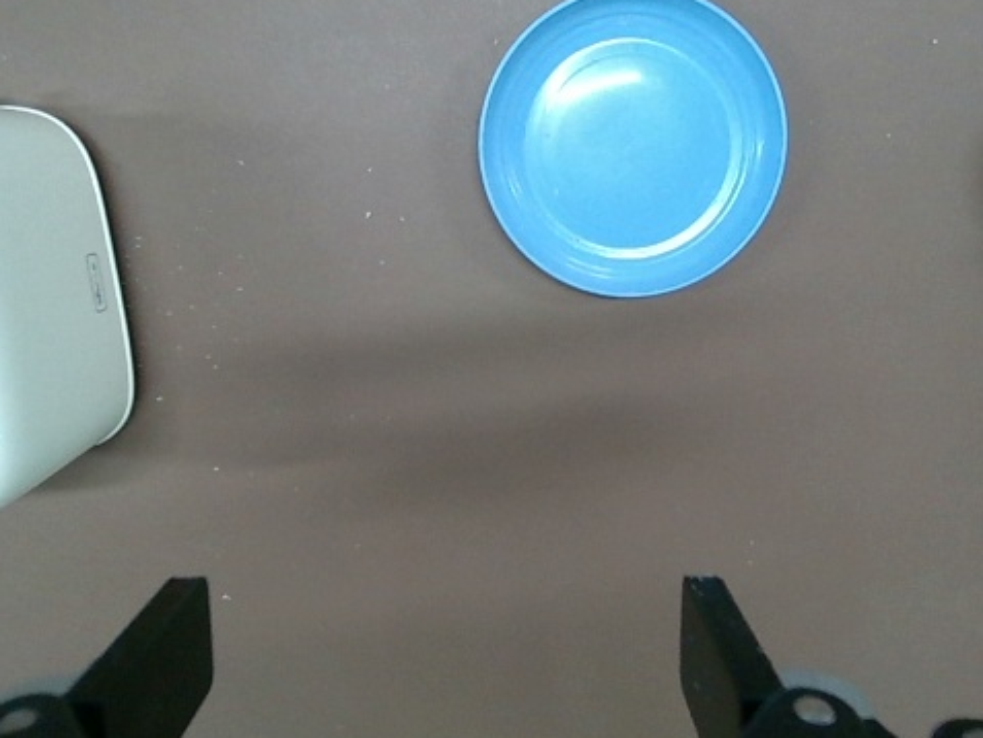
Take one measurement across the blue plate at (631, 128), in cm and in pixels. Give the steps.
True size ≈ 19.7 cm
Opposite edges: (481, 140), (786, 140)
Apparent size = 786 − 481 = 305 px
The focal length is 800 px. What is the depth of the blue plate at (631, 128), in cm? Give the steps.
Distance from the camera = focal length × true size ÷ apparent size = 800 × 19.7 ÷ 305 = 51.7 cm
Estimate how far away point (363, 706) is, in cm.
60.2
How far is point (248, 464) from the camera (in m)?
0.569
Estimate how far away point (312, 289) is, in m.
0.548
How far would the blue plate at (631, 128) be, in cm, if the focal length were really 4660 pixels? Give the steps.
Distance from the camera = focal length × true size ÷ apparent size = 4660 × 19.7 ÷ 305 = 301.0 cm
